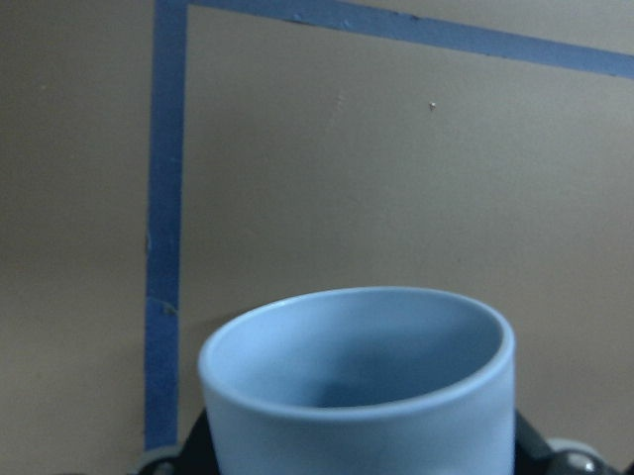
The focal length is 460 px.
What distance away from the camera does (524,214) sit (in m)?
0.184

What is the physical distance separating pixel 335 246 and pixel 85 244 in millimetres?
79

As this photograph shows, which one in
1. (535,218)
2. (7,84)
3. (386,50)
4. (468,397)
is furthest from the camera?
(535,218)

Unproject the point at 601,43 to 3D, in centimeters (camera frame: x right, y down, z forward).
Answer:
(11.9, -8.2, 19.2)

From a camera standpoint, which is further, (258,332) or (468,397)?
(258,332)

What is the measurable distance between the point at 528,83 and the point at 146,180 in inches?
5.85

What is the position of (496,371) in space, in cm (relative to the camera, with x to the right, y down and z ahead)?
(4.9, 3.7, 12.7)

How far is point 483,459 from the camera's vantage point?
0.105m

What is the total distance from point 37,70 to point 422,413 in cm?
14.0

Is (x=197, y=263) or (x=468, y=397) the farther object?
(x=197, y=263)

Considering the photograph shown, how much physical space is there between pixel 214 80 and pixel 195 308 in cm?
7.3

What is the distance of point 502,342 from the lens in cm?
16.2

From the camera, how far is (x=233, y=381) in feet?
0.441

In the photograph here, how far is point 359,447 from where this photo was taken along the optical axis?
0.094m

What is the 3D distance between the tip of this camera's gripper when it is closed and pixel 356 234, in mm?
60

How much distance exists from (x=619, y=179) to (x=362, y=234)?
0.398ft

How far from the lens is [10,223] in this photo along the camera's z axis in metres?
0.132

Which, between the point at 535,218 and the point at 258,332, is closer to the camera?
the point at 258,332

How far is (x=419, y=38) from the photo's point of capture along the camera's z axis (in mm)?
167

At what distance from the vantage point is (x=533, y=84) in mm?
183

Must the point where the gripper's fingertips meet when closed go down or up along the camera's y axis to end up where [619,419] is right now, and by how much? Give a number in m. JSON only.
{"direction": "down", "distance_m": 0.022}

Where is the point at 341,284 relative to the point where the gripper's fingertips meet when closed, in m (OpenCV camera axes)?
(-0.004, -0.042, 0.002)

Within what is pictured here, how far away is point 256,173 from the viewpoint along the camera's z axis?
0.152 m

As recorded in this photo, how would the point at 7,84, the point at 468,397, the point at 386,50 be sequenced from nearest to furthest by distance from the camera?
the point at 468,397 < the point at 7,84 < the point at 386,50

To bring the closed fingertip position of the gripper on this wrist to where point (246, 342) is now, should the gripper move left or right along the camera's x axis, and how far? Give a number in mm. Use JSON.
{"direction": "left", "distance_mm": 34}

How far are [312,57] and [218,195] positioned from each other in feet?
0.186

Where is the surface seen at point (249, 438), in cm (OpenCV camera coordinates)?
(-1.6, 4.5, 10.4)
